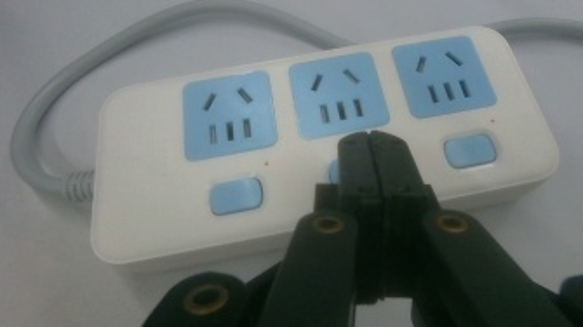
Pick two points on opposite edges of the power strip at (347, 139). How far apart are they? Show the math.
Real size ~ 16.3 cm
Endpoints: (96, 187), (535, 104)
Size in pixels = sqrt((535 - 96)**2 + (187 - 104)**2) = 447 px
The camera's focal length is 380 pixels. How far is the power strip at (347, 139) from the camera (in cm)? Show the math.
Distance = focal length * real size / size in pixels = 380 * 16.3 / 447 = 13.9 cm
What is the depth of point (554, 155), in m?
0.134
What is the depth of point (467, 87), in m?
0.145
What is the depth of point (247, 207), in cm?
12.6
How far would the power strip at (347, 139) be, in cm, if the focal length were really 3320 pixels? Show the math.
Distance = focal length * real size / size in pixels = 3320 * 16.3 / 447 = 121.1 cm
